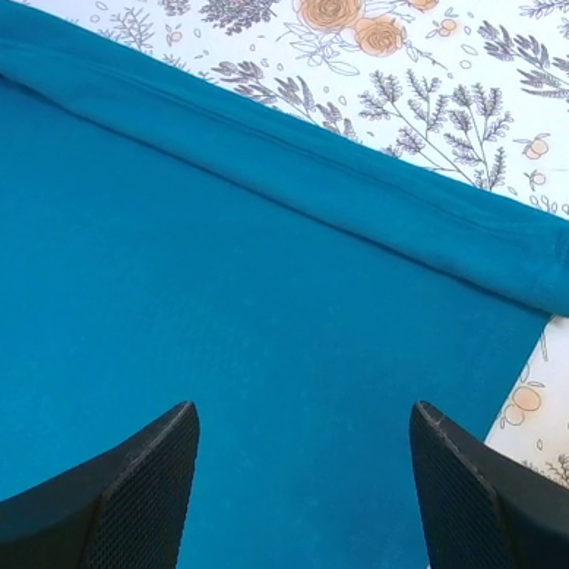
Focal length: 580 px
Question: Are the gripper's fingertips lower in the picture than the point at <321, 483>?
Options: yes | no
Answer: no

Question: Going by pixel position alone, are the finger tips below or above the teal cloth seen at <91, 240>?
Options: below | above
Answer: below

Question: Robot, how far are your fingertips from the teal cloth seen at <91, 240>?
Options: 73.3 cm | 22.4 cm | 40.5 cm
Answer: 22.4 cm

